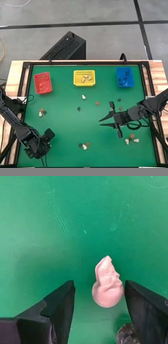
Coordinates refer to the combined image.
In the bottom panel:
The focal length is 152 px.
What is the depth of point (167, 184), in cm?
11.9
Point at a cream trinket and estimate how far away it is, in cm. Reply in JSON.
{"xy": [107, 283], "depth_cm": 10.6}
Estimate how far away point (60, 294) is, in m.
0.08
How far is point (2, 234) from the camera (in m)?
0.12
